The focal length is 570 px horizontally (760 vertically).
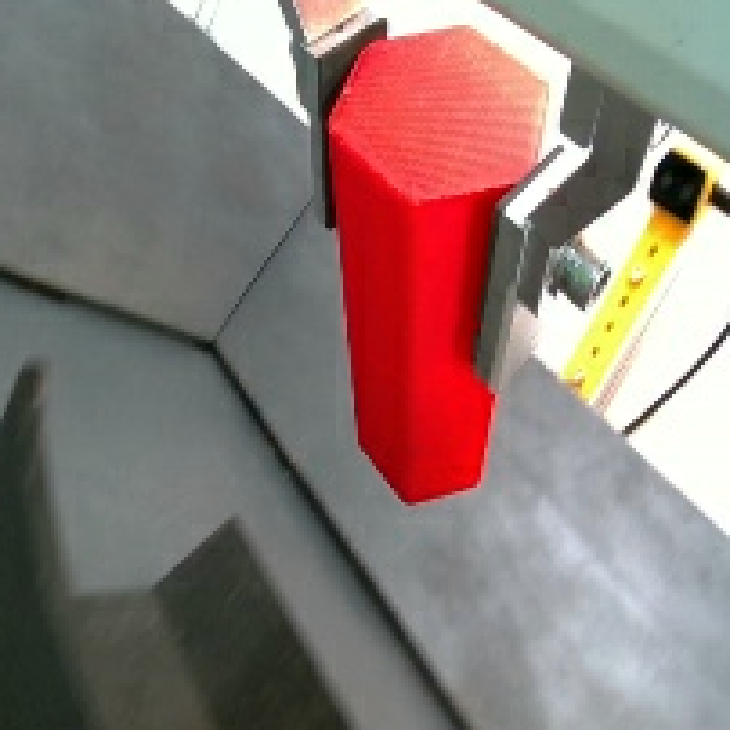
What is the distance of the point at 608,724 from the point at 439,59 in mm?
280

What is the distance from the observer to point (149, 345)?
1.358 feet

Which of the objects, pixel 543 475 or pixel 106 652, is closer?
pixel 106 652

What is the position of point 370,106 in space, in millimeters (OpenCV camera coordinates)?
(1, -43, 127)

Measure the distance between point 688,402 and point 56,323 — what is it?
0.484 m

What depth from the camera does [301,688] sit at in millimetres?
207

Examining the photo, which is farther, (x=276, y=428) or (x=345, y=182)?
(x=276, y=428)

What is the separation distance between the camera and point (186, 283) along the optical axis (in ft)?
1.480

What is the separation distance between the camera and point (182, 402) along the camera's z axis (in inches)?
15.13

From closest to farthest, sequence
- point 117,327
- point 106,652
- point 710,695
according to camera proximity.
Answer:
point 106,652, point 710,695, point 117,327

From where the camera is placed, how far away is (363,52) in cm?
13.8

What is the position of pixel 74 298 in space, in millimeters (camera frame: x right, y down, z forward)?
(-194, -33, 383)

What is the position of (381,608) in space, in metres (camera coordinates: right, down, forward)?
(0.010, 0.113, 0.346)

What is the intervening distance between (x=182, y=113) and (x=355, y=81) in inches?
14.77

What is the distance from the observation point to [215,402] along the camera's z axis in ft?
1.361

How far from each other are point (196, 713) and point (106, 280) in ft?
0.874

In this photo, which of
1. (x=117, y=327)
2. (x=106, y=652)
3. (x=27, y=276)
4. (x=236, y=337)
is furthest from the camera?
(x=236, y=337)

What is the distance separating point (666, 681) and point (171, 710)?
264mm

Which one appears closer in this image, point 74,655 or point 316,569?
point 74,655

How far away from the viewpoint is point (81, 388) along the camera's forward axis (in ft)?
1.052

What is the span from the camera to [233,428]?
0.403 metres

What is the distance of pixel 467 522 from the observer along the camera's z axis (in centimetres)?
36.5

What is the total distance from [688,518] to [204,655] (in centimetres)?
31.1
